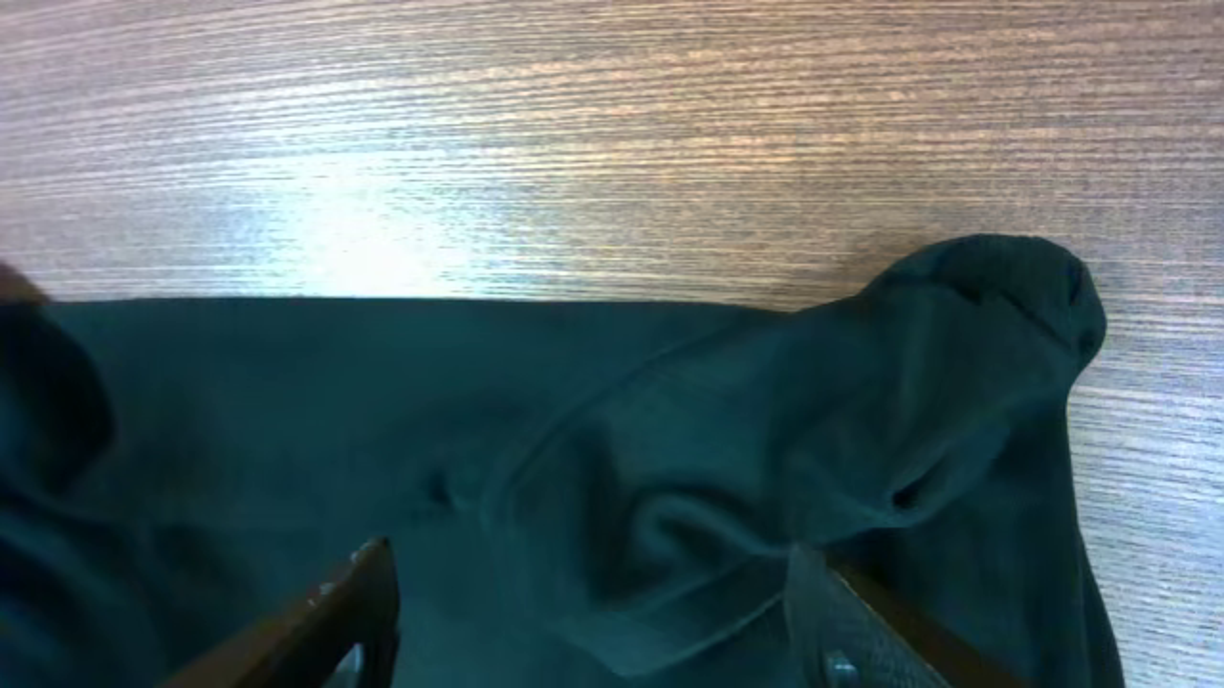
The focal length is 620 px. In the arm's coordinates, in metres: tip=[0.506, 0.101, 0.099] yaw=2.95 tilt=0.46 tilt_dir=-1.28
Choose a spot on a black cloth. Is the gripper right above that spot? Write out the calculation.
Black cloth: at (593, 455)
Where the gripper would land: (681, 448)
Gap right in the picture ≈ -0.029 m
Gap up in the picture ≈ -0.005 m
Picture right, in the arm's axes = (cos(yaw), sin(yaw)) = (cos(2.95), sin(2.95)) = (-0.982, 0.190)
Picture up, in the arm's axes = (-sin(yaw), cos(yaw)) = (-0.190, -0.982)
Move = gap right · picture right + gap up · picture up = -0.029 · (-0.982, 0.190) + (-0.005) · (-0.190, -0.982) = (0.029, -0.001) m
Target = tip + move = (0.506, 0.101) + (0.029, -0.001) = (0.535, 0.100) m
Length of the move = √(0.029² + (-0.001)²) = 0.029 m
Lined up (within 0.02 m)? 0.029 ≥ 0.02, so no
